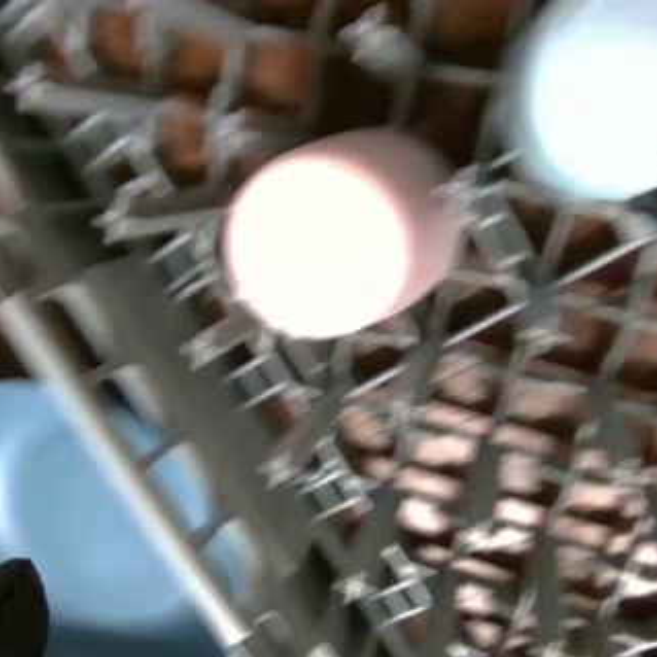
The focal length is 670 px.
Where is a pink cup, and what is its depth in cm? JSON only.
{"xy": [340, 233], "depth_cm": 19.5}
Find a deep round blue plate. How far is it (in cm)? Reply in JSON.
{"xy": [11, 495], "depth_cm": 39.2}
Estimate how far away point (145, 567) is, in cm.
38.7
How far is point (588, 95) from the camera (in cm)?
16.7
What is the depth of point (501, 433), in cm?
31.7
